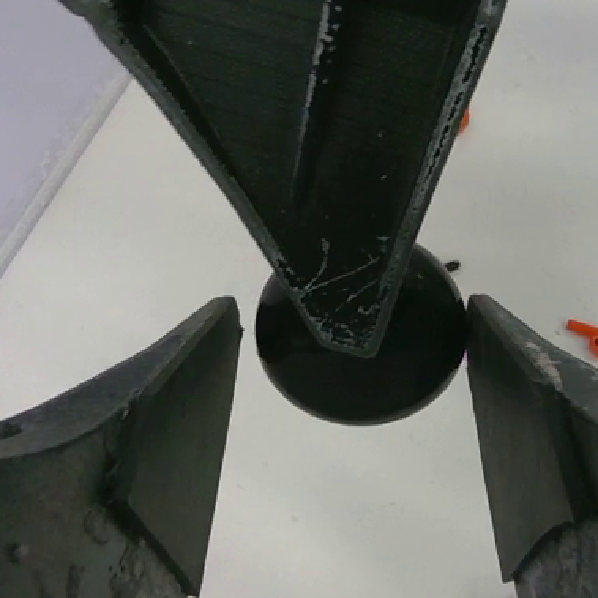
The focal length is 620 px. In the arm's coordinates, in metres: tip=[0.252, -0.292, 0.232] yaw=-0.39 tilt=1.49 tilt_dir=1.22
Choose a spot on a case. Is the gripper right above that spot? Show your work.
Case: pixel (358, 365)
Spot straight below the gripper: (350, 308)
Error right in the image: about 0.005 m
Error up in the image: about -0.017 m
Image right, in the arm's axes = (cos(yaw), sin(yaw)) = (cos(-0.39), sin(-0.39)) = (0.925, -0.380)
Image up, in the arm's axes = (-sin(yaw), cos(yaw)) = (0.380, 0.925)
Move = error right * image right + error up * image up = 0.005 * (0.925, -0.380) + (-0.017) * (0.380, 0.925) = (-0.002, -0.018) m
New position = tip + move = (0.252, -0.292) + (-0.002, -0.018) = (0.250, -0.310) m
Length of the move = sqrt((-0.002)^2 + (-0.018)^2) = 0.018 m
Lined up (within 0.02 m)? 0.018 < 0.02, so yes
